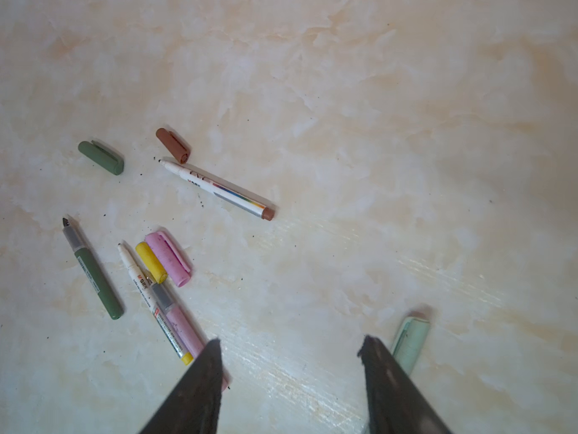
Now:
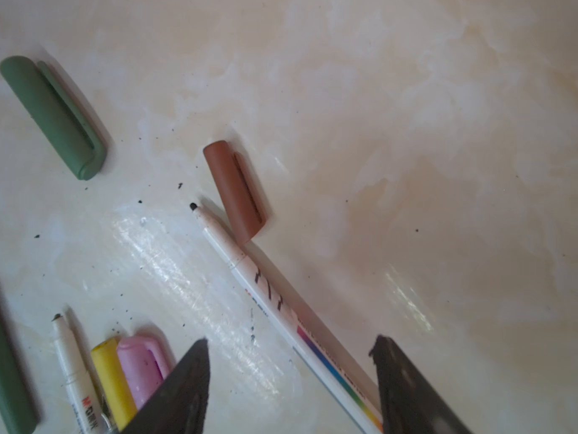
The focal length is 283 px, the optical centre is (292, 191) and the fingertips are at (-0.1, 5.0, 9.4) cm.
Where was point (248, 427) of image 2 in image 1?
[216, 253]
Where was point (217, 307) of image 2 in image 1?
[184, 202]
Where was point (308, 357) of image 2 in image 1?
[221, 193]
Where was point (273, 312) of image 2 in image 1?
[201, 181]
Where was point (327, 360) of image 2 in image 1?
[230, 191]
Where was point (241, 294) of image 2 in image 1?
[190, 187]
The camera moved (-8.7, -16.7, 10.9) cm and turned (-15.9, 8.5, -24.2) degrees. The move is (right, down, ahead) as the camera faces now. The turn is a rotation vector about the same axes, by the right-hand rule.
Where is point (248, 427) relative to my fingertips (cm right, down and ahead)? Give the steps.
In image 1: (216, 253)
Lens distortion: small
Without the rotation = (216, 253) rotated by (15.9, -8.5, 24.2) degrees = (167, 129)
Disparity in y = 129 - 427 = -298 px
Pixels from centre = 129 - 191 = -62 px
Depth = (focal length * move down - pixels from centre * move ahead) / disparity = (283 * (-16.7) - (-62) * 10.9) / (-298) = (-4726.1 - (-675.8)) / (-298) = -4050.3 / (-298) = 13.6 cm
Right of the camera: about -2.1 cm
Down from the camera: about 10.7 cm
Offset = (right, down, depth) - fingertips = (-2.1, 10.7, 13.6) - (-0.1, 5.0, 9.4) = (-2.0, 5.7, 4.2) cm
Is that point where the fingertips would close? no
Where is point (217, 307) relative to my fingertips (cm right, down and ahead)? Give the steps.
In image 1: (184, 202)
Lens distortion: small
Without the rotation = (184, 202) rotated by (15.9, -8.5, 24.2) degrees = (150, 61)
Disparity in y = 61 - 307 = -246 px
Pixels from centre = 61 - 191 = -130 px
Depth = (focal length * move down - pixels from centre * move ahead) / disparity = (283 * (-16.7) - (-130) * 10.9) / (-246) = (-4726.1 - (-1417)) / (-246) = -3309.1 / (-246) = 13.5 cm
Right of the camera: about -3.6 cm
Down from the camera: about 5.2 cm
Offset = (right, down, depth) - fingertips = (-3.6, 5.2, 13.5) - (-0.1, 5.0, 9.4) = (-3.5, 0.2, 4.1) cm
Is that point where the fingertips would close? no
